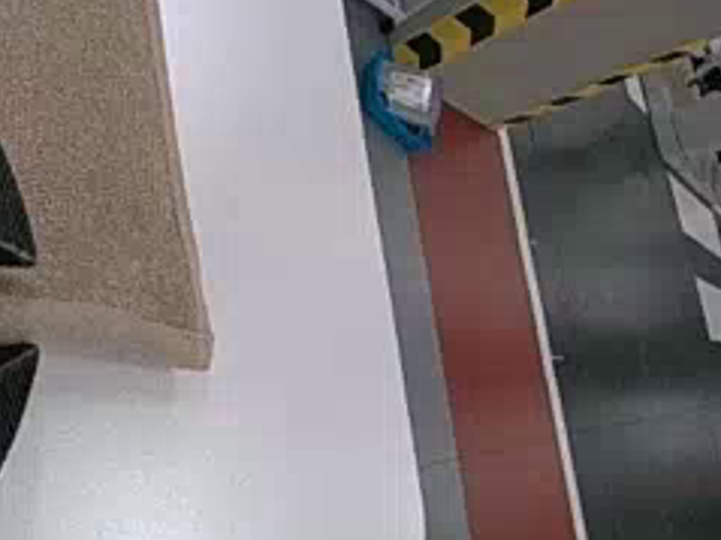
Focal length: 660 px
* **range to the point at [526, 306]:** 287.1 centimetres
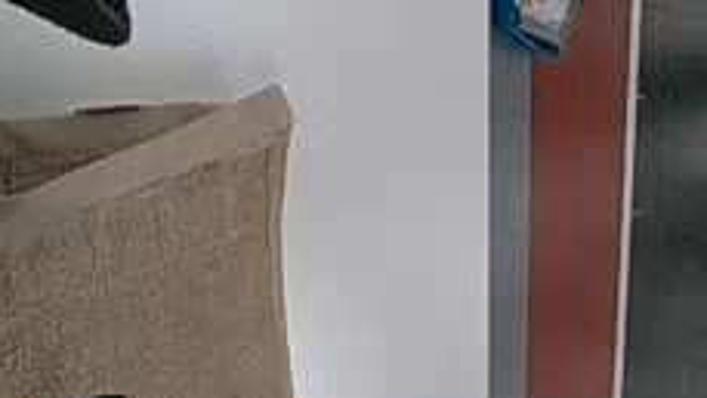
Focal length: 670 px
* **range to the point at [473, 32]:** 43.3 centimetres
